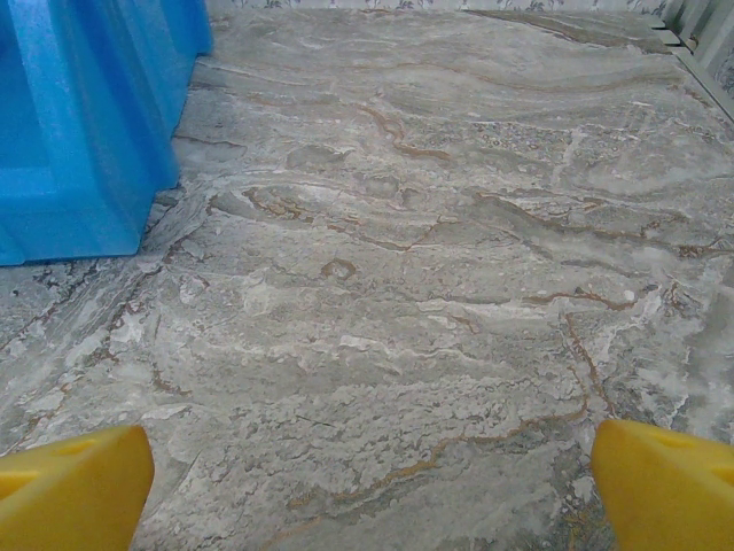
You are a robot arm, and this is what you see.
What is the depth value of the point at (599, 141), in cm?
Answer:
The point at (599, 141) sits about 25.2 cm away.
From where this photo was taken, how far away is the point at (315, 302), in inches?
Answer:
Approximately 7.3 in.
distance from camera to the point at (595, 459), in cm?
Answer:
The point at (595, 459) sits about 9.4 cm away.
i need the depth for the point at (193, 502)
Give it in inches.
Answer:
Looks like 5.5 in.
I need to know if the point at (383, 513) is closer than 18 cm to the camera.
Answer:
Yes
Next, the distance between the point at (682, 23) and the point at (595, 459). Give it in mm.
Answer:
That's roughly 446 mm.
